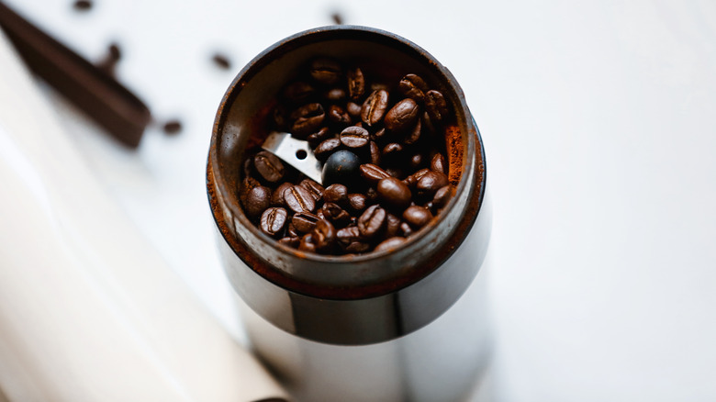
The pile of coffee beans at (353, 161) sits 30 cm from the camera.
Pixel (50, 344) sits 35 cm from the camera.
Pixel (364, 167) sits 30 cm from the camera.
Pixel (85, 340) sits 35 cm from the camera.
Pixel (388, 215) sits 29 cm from the camera.
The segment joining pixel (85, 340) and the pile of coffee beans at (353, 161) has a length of 11 cm.
